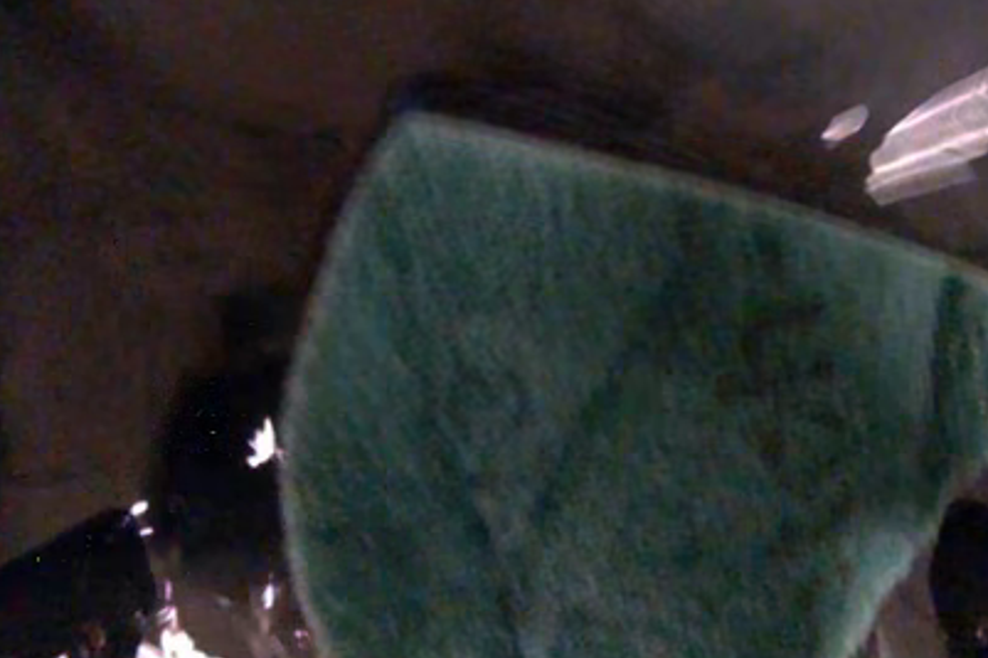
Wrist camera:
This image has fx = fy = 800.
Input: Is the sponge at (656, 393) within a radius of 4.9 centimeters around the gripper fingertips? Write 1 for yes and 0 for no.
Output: 1
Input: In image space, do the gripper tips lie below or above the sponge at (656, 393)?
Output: below
